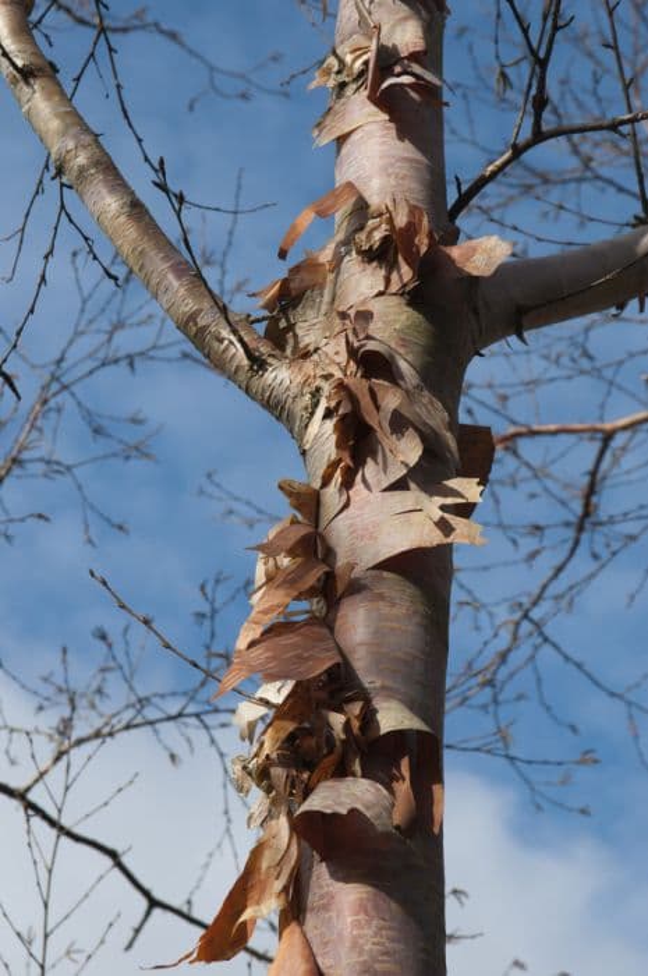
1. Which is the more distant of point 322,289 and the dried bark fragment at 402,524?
point 322,289
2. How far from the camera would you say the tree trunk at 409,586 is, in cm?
approx. 134cm
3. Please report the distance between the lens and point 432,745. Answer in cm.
approx. 129cm
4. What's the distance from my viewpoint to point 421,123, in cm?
approx. 169cm
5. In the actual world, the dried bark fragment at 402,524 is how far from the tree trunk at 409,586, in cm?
approx. 5cm
